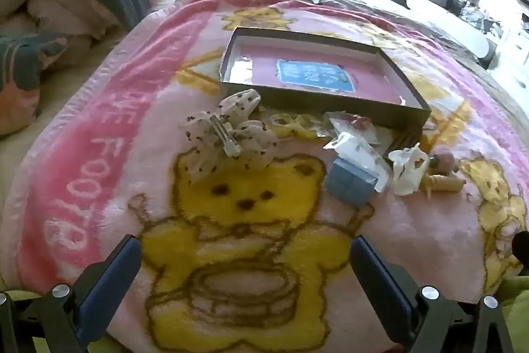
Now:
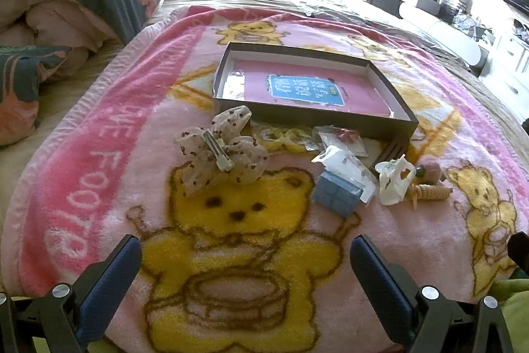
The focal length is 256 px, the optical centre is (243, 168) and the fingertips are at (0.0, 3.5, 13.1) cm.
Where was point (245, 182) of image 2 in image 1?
[254, 169]
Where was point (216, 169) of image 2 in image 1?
[223, 154]
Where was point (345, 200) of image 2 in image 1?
[360, 189]
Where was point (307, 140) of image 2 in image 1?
[318, 127]
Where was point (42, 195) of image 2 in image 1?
[42, 185]
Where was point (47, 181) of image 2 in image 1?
[47, 170]
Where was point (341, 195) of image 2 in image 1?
[355, 183]
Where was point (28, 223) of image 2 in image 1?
[27, 214]
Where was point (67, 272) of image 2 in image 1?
[67, 265]
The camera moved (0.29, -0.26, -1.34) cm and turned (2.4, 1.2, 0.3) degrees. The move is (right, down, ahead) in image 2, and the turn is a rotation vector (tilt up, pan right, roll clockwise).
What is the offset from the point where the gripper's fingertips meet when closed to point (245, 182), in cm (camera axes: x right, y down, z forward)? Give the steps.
Same point in image 1: (254, 169)
Lens distortion: small
Without the rotation = (254, 169) rotated by (-2.4, -1.2, -0.3) degrees = (249, 180)
Shift in x = 249 - 245 = 4 px, too small to triangulate
Depth by eye ≈ 25.6 cm
Right of the camera = (x - centre x) × depth / focal length = (245 - 243) × 25.6 / 256 = 0.2 cm
Down from the camera = (y - centre y) × depth / focal length = (182 - 168) × 25.6 / 256 = 1.4 cm
Offset = (right, down, depth) - fingertips = (0.2, 1.4, 25.6) - (0.0, 3.5, 13.1) = (0.2, -2.1, 12.5) cm
Is that point where the fingertips would close? no
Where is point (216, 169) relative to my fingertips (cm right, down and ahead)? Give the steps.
Same point in image 1: (223, 154)
Lens distortion: small
Without the rotation = (223, 154) rotated by (-2.4, -1.2, -0.3) degrees = (218, 165)
Shift in y = 165 - 169 = -4 px, too small to triangulate
Depth by eye ≈ 23.8 cm
Right of the camera = (x - centre x) × depth / focal length = (216 - 243) × 23.8 / 256 = -2.5 cm
Down from the camera = (y - centre y) × depth / focal length = (169 - 168) × 23.8 / 256 = 0.1 cm
Offset = (right, down, depth) - fingertips = (-2.5, 0.1, 23.8) - (0.0, 3.5, 13.1) = (-2.5, -3.4, 10.7) cm
Is that point where the fingertips would close? no
